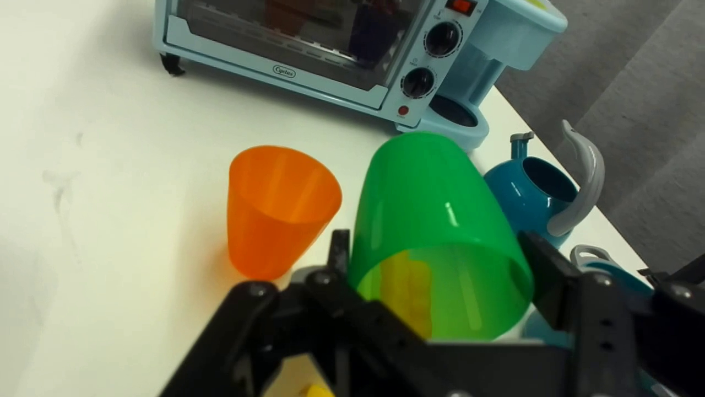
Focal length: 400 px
The green cup at 432,188 appears at a camera distance of 156 mm.
The green cup at 432,188 and the point at 649,36 are 872 mm apart.
The range offset of the point at 649,36 beyond the point at 468,349 is 680 mm.
From the viewpoint of this photo, the point at 588,192 is 388 mm away.
In this photo, of the point at 403,379 and the point at 37,318, the more distant one is the point at 37,318.
The point at 154,101 has a depth from the camera of 391 mm.
A straight line from the point at 154,101 to the point at 403,379 would be 397 mm long.
In this image, the depth of the point at 255,114 is roughly 441 mm.
